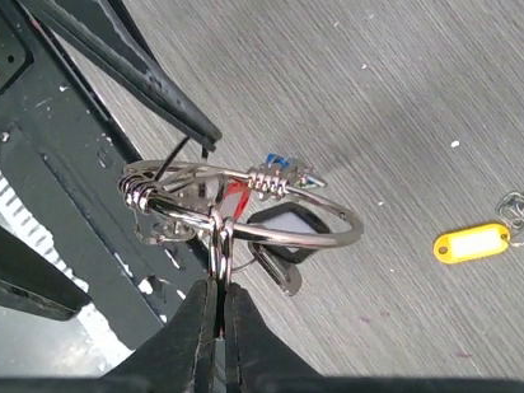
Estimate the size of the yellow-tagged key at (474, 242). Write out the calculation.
True size ≈ 4.9 cm
Opposite edges: (434, 251), (509, 235)
Size in the image = √((509 - 434)² + (251 - 235)²) = 77 px
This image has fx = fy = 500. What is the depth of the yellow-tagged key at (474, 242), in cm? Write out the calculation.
Depth = focal length · true size / size in the image = 500 · 4.9 / 77 = 31.8 cm
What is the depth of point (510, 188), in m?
0.327
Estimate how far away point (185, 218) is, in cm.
14.3
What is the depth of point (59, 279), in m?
0.163
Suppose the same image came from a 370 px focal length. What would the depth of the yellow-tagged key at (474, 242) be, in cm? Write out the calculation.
Depth = focal length · true size / size in the image = 370 · 4.9 / 77 = 23.5 cm
